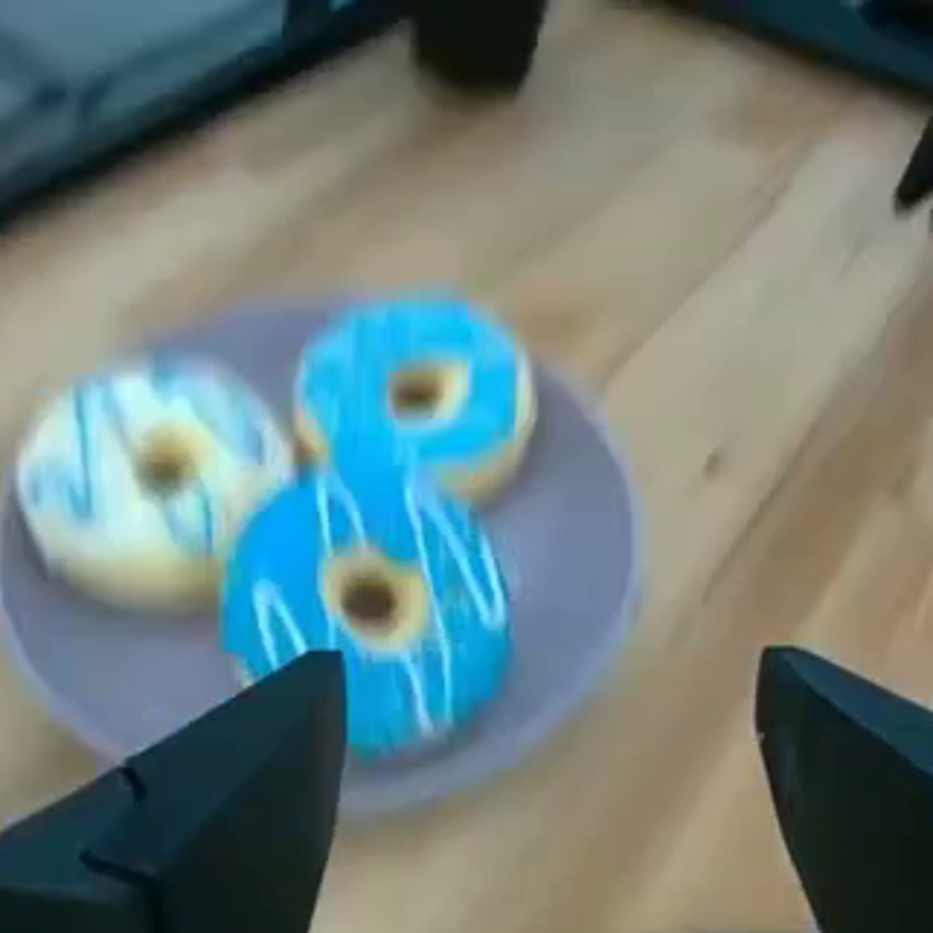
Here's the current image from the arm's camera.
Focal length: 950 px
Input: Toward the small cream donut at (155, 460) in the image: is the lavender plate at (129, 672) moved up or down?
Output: Up.
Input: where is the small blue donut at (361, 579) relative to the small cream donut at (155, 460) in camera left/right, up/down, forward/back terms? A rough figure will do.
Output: 7 cm to the right, 4 cm down and 2 cm back.
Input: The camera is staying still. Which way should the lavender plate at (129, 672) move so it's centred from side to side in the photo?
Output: Right.
